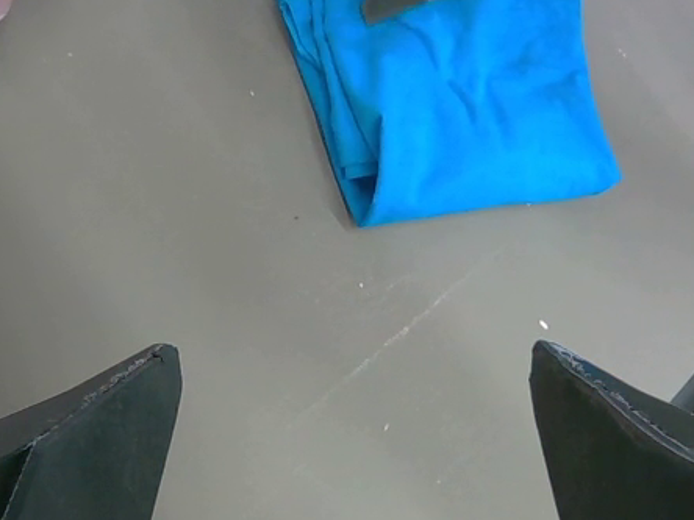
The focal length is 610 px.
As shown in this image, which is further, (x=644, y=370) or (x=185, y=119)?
(x=644, y=370)

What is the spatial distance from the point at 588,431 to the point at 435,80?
33.7cm

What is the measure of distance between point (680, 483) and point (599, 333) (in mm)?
412

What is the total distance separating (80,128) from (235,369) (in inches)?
6.65

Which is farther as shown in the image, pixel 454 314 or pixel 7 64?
pixel 454 314

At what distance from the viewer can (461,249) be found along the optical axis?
43.2cm

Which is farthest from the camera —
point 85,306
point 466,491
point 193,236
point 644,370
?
point 644,370

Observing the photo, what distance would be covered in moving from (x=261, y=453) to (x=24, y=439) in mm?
292

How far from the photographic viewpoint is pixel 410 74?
404mm

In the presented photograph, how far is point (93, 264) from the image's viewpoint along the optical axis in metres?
0.350

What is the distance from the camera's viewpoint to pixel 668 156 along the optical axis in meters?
0.512

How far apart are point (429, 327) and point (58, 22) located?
0.299 metres

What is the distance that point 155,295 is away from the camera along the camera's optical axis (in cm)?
35.9

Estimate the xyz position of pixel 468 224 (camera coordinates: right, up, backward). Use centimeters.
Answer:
(8.6, 2.5, -43.7)

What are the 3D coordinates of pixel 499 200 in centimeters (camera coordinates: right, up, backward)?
(10.4, 4.0, -42.0)

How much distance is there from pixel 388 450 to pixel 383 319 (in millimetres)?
85

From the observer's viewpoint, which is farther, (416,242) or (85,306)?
(416,242)

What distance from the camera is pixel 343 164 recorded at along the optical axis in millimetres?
392

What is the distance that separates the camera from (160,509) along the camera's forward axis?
1.118 feet

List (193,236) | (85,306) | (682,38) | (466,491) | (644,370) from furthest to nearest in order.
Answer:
(682,38)
(644,370)
(466,491)
(193,236)
(85,306)

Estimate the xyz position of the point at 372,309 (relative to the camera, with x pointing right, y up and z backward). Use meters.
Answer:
(0.017, -0.033, -0.403)

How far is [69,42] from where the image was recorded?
14.41 inches

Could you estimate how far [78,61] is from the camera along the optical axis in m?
0.366
